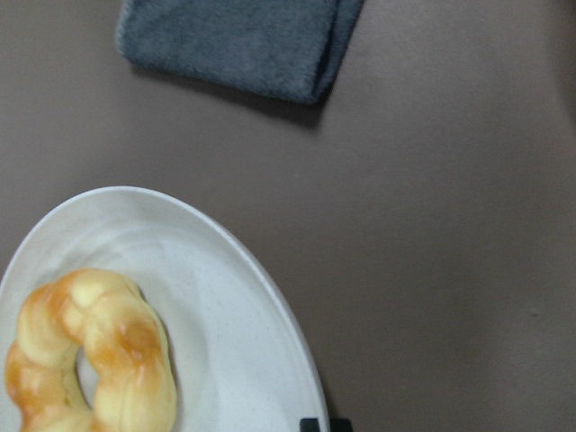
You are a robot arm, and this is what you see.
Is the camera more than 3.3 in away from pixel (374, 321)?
yes
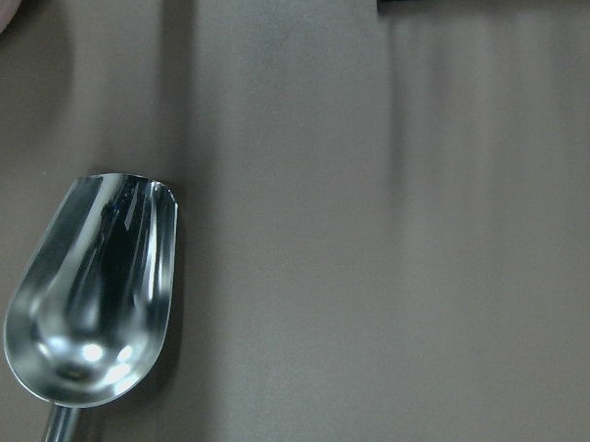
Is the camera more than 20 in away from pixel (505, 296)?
no
